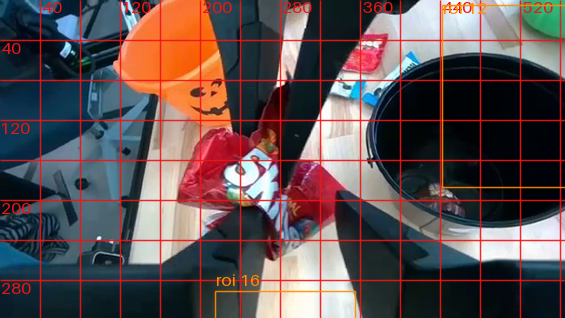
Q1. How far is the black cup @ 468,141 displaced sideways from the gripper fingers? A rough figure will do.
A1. right: 0.19 metres

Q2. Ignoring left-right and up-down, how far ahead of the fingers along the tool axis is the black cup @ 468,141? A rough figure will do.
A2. 0.20 metres

